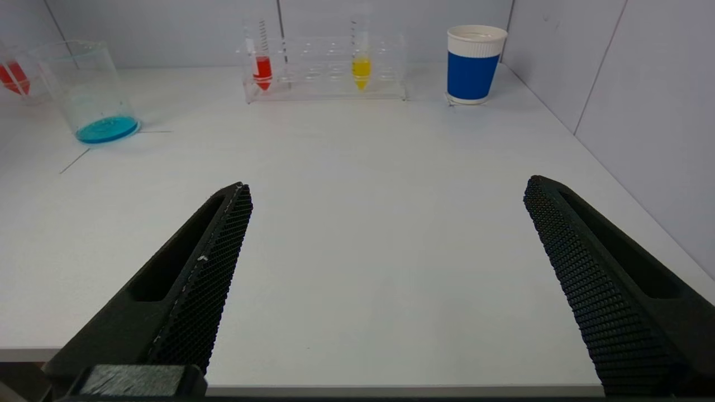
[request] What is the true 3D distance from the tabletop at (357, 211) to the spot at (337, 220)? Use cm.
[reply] about 2.1 centimetres
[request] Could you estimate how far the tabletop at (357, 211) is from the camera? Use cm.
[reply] about 32.6 centimetres
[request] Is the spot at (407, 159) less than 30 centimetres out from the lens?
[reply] nope
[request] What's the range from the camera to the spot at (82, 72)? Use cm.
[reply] about 39.3 centimetres
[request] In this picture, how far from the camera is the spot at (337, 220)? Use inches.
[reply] about 12.5 inches
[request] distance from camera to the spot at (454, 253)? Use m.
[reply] about 0.282 metres
